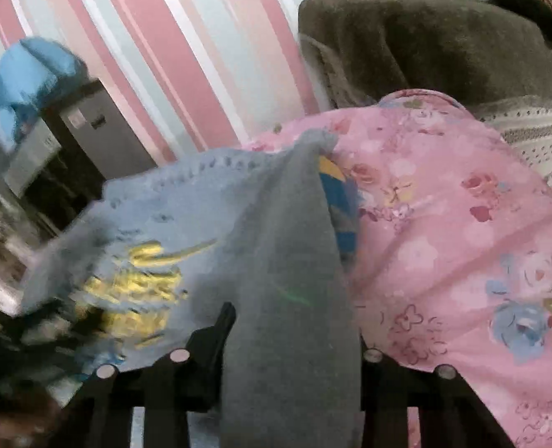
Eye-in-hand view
Which is the closer of the two, the pink floral sheet seen at (461,238) or point (193,123)? Answer: pink floral sheet seen at (461,238)
Depth reading at point (458,243) (cm)? Answer: 13.6
For point (172,127) and point (351,246), how much farther from the camera is the first (cm)? Answer: 61.9
Measure the straight-line distance from point (193,123) to the pink floral sheet seen at (461,238). (in cm) Answer: 81.9
Need depth of point (434,189) from the camera. (in cm) Answer: 17.5
quick q: point (389,334) farther from cam than point (263,105)? Answer: no
Estimate, in the real 3D scene, the distance from point (351,246) to point (458,243). (in cm) Answer: 7.5
